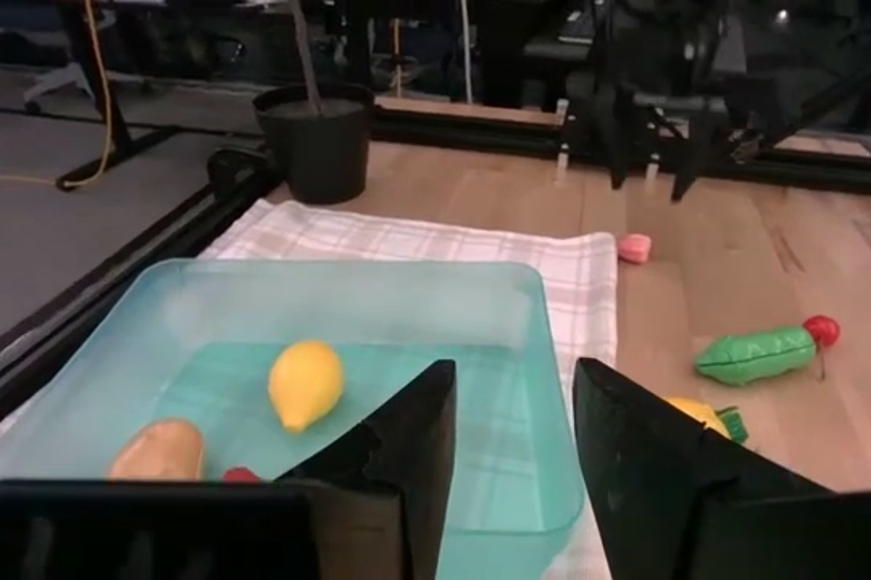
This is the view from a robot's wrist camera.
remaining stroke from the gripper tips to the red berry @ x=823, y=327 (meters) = 0.25
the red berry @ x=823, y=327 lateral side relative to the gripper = right
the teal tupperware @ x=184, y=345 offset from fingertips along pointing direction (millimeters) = 229
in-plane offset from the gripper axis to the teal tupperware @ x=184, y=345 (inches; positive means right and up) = [-8, -4]
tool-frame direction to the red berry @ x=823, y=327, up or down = down
